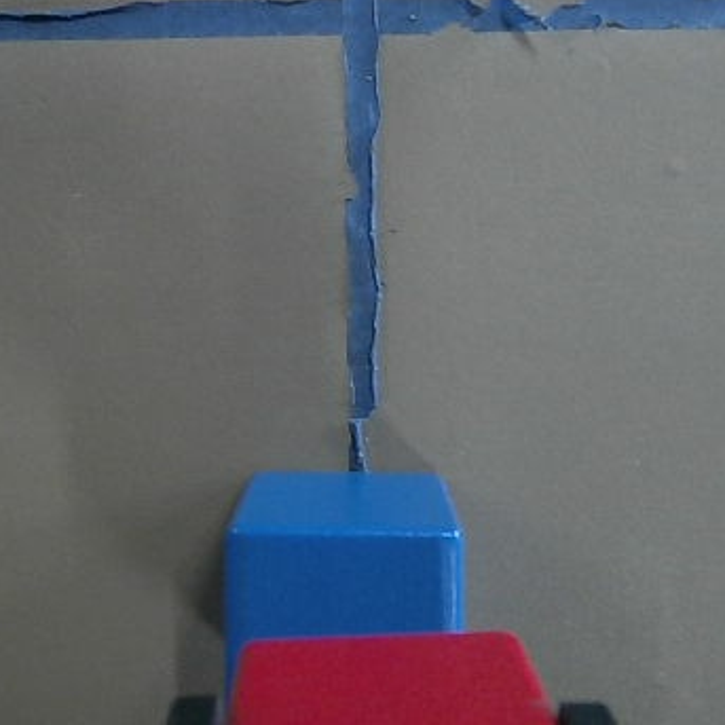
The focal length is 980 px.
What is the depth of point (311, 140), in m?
0.257
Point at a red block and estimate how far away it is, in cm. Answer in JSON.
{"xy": [387, 679], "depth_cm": 15.9}
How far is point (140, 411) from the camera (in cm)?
25.6
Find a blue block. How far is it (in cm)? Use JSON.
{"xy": [343, 546], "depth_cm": 20.4}
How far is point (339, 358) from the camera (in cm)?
25.6
